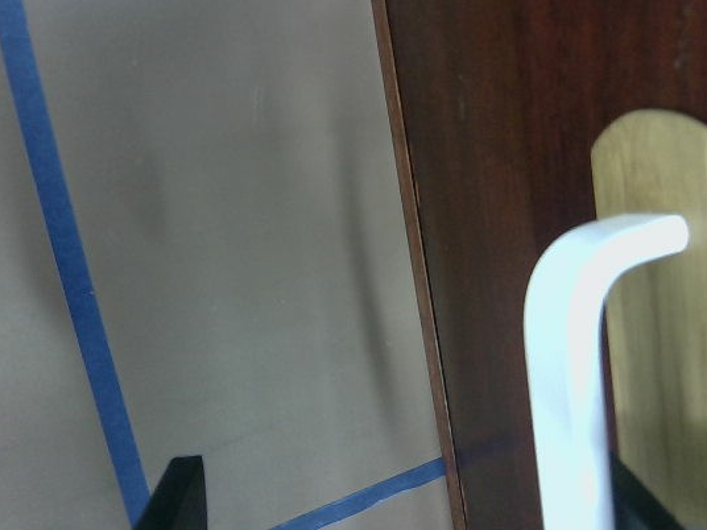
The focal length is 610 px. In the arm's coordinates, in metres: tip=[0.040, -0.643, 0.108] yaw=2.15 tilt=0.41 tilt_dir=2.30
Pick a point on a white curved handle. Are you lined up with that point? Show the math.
White curved handle: at (573, 377)
Where the gripper would land: (267, 369)
Offset right in the image ≈ 0.023 m
Offset up in the image ≈ 0.032 m
Image right, in the arm's axes = (cos(yaw), sin(yaw)) = (cos(2.15), sin(2.15)) = (-0.547, 0.837)
Image up, in the arm's axes = (-sin(yaw), cos(yaw)) = (-0.837, -0.547)
Move = offset right * image right + offset up * image up = 0.023 * (-0.547, 0.837) + 0.032 * (-0.837, -0.547) = (-0.039, 0.002) m
Goal = tip + move = (0.040, -0.643) + (-0.039, 0.002) = (0.001, -0.641) m
Length of the move = sqrt((-0.039)^2 + 0.002^2) = 0.039 m
Lined up (within 0.02 m)? 0.039 >= 0.02, so no
